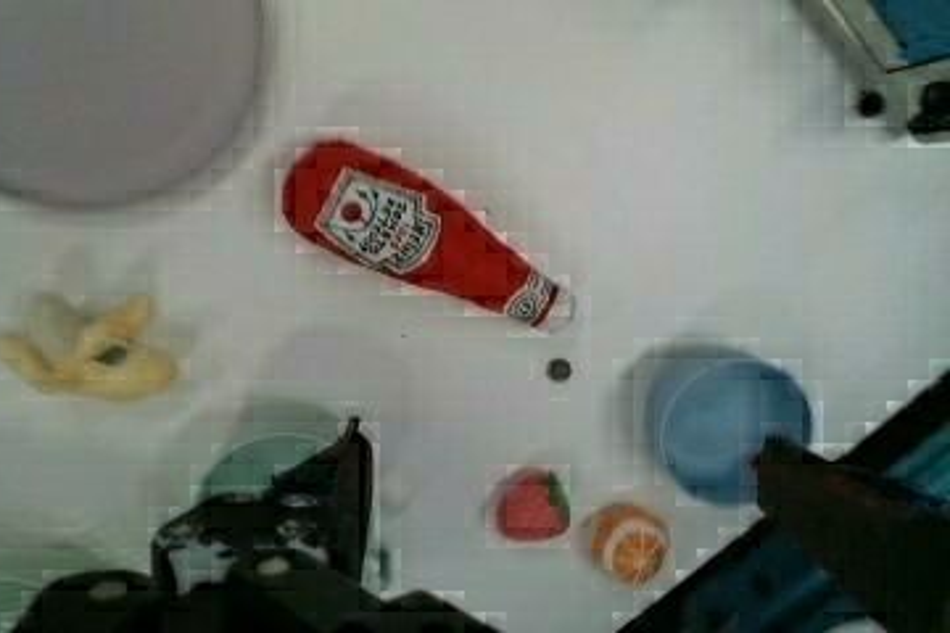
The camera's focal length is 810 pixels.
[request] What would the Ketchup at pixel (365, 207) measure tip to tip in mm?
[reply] About 215 mm
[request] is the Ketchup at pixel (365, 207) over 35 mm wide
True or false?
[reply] True
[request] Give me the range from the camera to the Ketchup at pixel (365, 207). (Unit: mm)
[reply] About 537 mm
